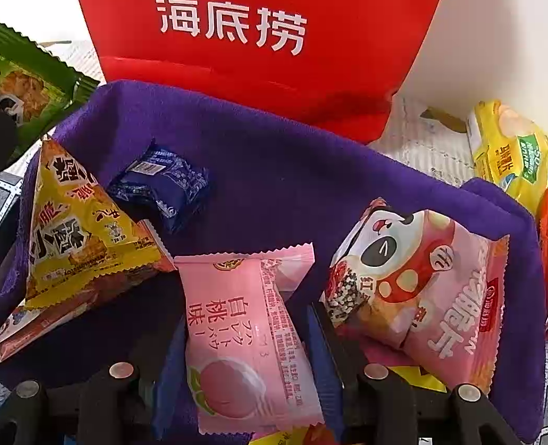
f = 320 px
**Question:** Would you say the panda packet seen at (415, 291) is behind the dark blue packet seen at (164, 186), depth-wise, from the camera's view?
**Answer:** No

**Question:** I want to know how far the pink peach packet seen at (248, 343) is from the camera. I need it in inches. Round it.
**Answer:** Roughly 4 in

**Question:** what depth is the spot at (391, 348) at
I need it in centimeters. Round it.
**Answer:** Roughly 12 cm

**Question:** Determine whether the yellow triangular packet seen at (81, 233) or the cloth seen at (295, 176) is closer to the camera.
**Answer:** The yellow triangular packet

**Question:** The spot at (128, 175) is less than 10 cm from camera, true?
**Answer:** No

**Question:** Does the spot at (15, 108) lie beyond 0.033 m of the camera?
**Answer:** Yes

